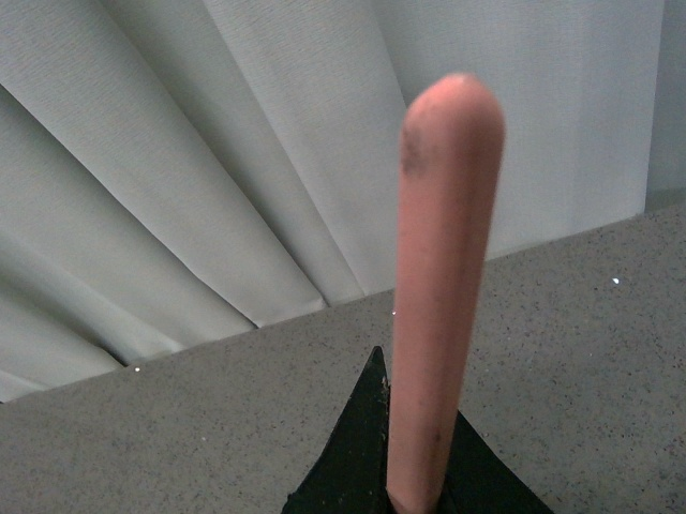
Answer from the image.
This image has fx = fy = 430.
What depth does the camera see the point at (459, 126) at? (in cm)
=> 4.0 cm
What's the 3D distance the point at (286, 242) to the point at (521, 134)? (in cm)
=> 21.5 cm
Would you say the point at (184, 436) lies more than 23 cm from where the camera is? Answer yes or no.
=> yes
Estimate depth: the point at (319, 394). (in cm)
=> 38.4 cm
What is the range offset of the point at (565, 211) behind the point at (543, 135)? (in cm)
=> 5.3 cm
